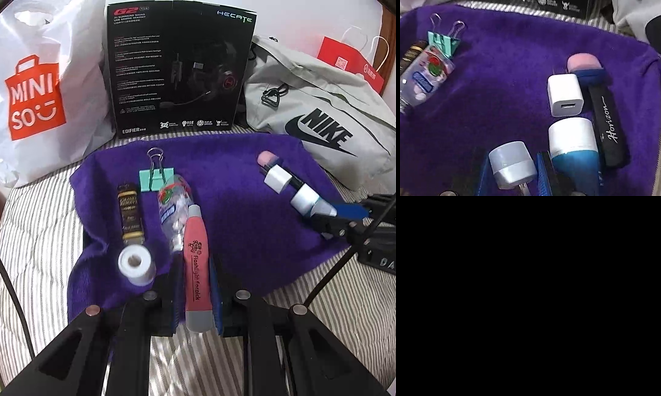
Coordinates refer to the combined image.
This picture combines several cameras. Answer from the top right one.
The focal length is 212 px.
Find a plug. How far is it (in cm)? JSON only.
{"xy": [512, 169], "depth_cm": 10.5}
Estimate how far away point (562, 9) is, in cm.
27.8
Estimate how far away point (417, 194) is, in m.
0.160
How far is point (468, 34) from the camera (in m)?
0.265
